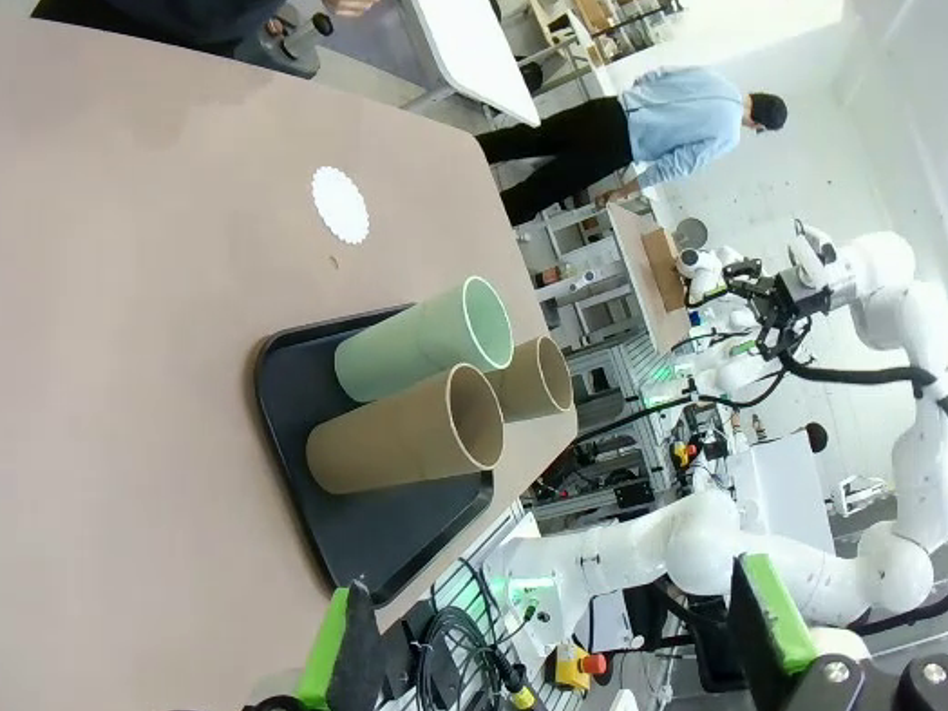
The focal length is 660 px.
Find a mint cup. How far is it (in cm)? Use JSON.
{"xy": [458, 328], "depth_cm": 55.6}
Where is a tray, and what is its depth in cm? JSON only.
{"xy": [382, 536], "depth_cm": 62.1}
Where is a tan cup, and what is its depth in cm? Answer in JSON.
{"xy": [438, 429], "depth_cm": 48.6}
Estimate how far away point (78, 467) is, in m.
0.358
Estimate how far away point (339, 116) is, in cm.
74.6
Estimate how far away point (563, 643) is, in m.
1.175
